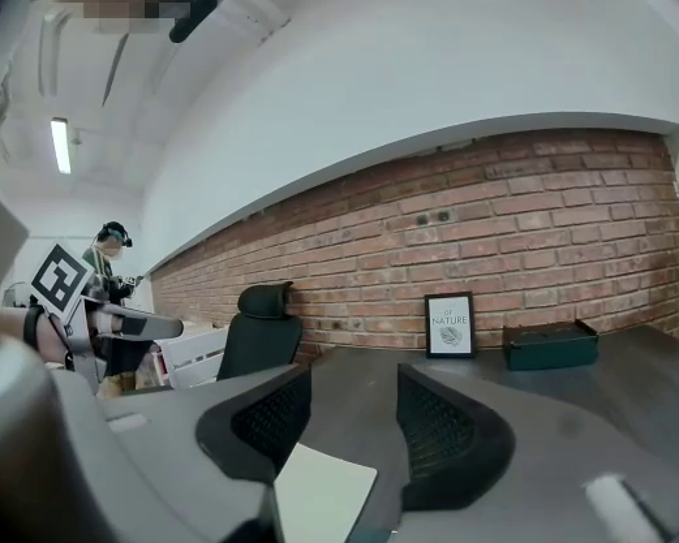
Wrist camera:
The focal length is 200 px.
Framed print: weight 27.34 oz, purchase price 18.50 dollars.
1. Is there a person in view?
Yes, on the left.
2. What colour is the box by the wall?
Dark green
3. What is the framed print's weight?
27.34 oz
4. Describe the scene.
A gripper with two dark textured fingers reaches over a dark tabletop, with a pale flat piece between the fingers. A framed print and a dark green box sit by a brick wall. On the left are an office chair, a black-and-white square marker and a person wearing headgear.
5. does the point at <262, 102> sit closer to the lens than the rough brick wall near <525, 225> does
No.
